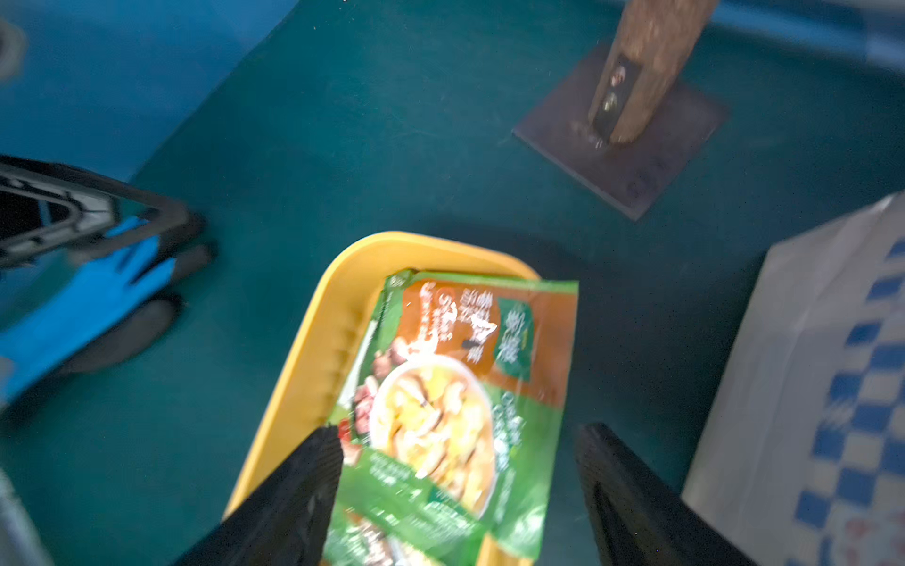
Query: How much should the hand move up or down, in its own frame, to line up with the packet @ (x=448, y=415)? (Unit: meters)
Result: Down by 0.08 m.
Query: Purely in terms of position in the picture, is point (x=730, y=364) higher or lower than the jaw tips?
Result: Higher.
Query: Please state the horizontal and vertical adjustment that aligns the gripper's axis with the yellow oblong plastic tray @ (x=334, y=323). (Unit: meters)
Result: Left by 0.09 m / down by 0.06 m.
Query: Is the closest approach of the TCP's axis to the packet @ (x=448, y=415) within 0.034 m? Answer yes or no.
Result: No.
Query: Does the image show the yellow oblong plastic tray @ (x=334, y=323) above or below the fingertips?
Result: Above.
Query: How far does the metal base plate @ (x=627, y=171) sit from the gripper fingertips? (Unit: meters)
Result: About 0.28 m.
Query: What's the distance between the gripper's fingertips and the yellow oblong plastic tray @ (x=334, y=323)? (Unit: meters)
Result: About 0.17 m.
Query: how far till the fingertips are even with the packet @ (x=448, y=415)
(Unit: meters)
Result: About 0.08 m.
